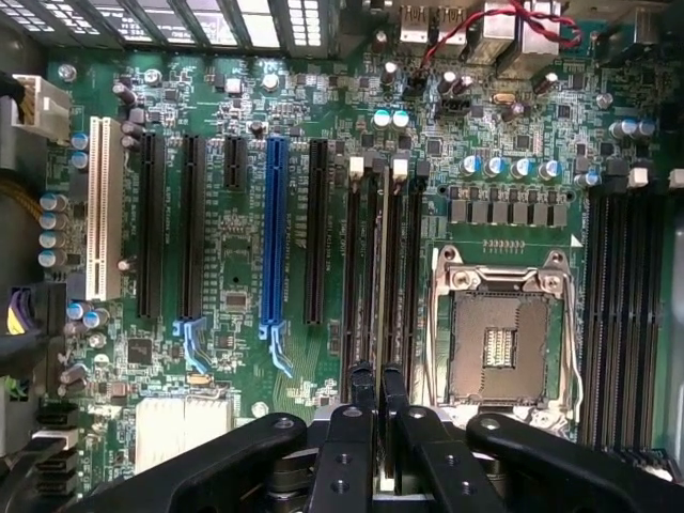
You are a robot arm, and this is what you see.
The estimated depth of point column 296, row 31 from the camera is 183mm.
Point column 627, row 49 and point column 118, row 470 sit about 325mm from each other.
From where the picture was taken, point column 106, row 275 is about 195mm away.
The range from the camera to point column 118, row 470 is 213mm.
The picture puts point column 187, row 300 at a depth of 203mm.
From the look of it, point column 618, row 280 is 212mm from the camera.
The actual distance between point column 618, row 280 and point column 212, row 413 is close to 215mm.
